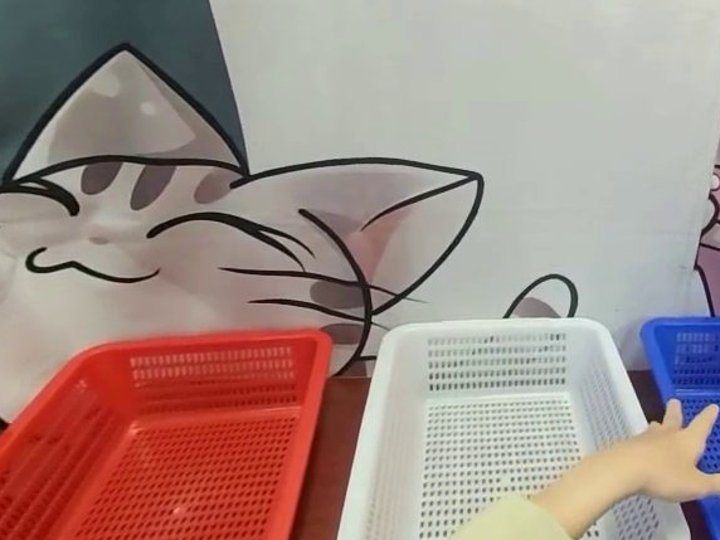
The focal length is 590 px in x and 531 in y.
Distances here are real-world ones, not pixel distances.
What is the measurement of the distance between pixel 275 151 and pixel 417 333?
10.76 inches

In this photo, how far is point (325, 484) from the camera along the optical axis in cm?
66.2

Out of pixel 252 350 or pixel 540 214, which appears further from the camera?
pixel 252 350

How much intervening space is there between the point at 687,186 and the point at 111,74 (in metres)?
0.59

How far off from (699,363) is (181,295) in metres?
0.64

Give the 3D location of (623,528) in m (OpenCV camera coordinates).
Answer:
(0.237, 0.267, 0.514)

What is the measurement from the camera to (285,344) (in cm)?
73.0

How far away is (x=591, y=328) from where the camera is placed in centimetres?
66.4

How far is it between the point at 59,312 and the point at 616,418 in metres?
0.61

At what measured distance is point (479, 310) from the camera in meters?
0.73

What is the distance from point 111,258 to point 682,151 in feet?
2.08

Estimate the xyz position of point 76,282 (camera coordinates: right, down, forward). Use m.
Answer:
(-0.294, 0.012, 0.762)

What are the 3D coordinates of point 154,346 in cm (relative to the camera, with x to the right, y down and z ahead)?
(-21.7, 9.3, 76.0)

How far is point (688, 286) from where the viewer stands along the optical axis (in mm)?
649

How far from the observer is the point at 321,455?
2.266 ft

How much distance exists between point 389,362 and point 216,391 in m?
0.22

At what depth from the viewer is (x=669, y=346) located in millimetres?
652

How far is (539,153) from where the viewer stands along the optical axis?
1.941 ft

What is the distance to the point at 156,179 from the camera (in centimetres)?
69.3
